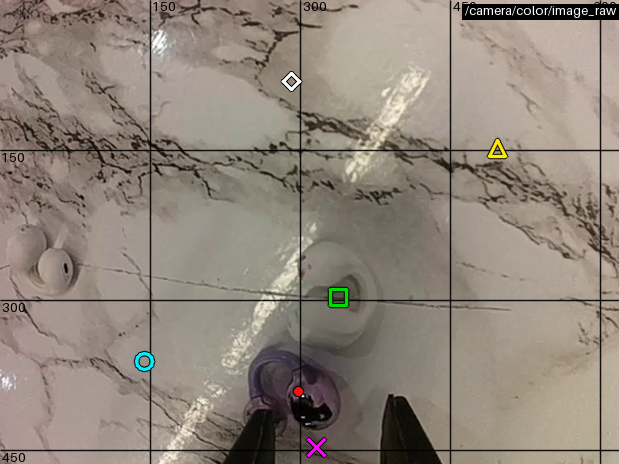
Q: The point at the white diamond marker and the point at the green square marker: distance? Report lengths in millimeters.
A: The distance is about 63 millimetres.
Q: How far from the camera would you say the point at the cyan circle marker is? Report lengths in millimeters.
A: The depth is 114 millimetres.
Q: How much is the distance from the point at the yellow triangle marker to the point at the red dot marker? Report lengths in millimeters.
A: roughly 88 millimetres
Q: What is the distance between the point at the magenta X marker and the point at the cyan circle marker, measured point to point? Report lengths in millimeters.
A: 63 millimetres or so.
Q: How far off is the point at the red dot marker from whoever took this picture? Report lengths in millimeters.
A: Around 98 millimetres.
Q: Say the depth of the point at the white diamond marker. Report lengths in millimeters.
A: It's about 105 millimetres away.
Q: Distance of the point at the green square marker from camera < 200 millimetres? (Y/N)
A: Y
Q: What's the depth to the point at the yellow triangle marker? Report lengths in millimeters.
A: The camera is 100 millimetres from the point at the yellow triangle marker.
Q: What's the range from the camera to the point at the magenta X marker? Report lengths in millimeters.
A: About 110 millimetres.
